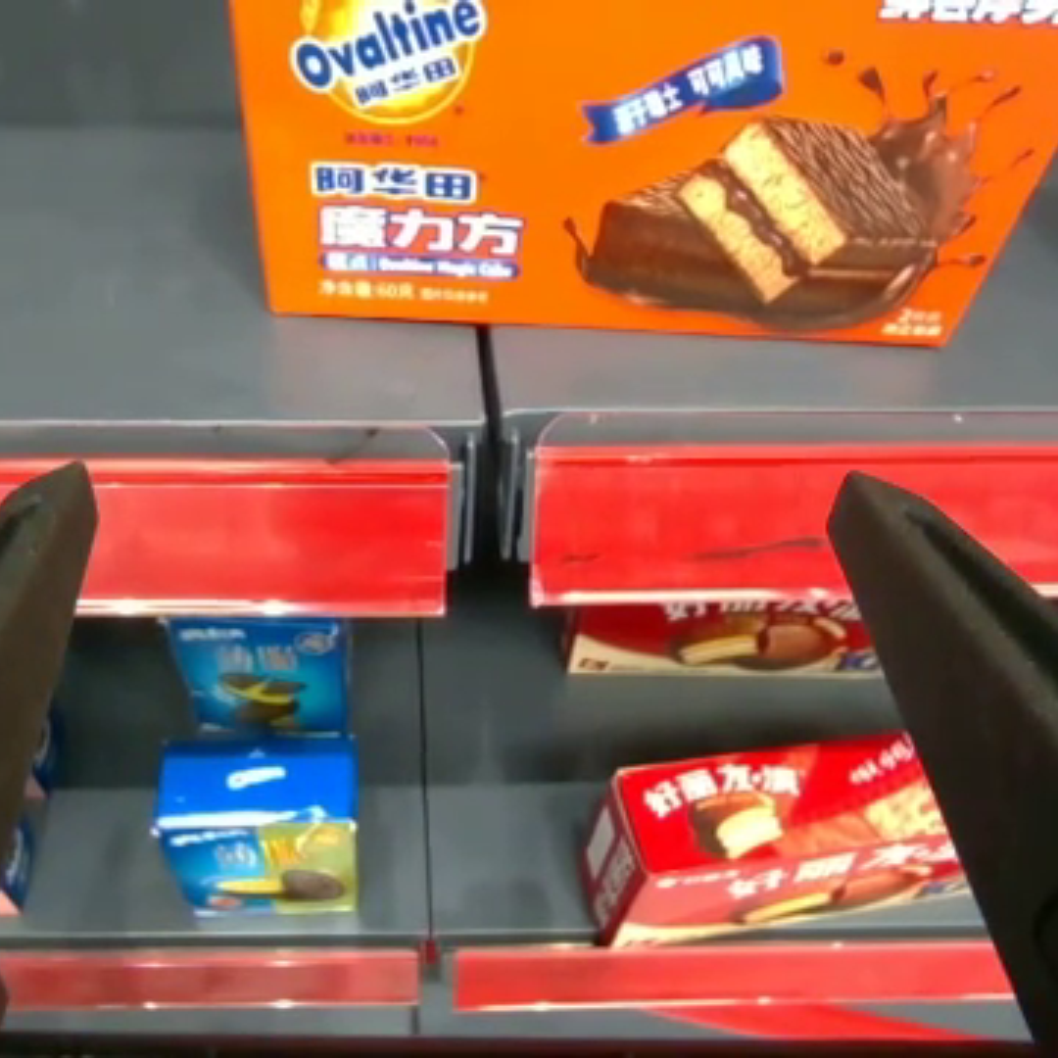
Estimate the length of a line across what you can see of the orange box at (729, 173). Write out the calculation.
Real span ≈ 17.1 cm
Opposite edges: (251, 173), (1044, 173)
Span in the image = 1044 − 251 = 793 px
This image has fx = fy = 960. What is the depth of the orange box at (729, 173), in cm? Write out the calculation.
Distance = focal length × real span ÷ span in the image = 960 × 17.1 ÷ 793 = 20.7 cm
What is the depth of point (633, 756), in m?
0.587
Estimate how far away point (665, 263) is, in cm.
22.7
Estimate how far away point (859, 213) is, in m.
0.214
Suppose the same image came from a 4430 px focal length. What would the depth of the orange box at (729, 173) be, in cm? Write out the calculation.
Distance = focal length × real span ÷ span in the image = 4430 × 17.1 ÷ 793 = 95.5 cm
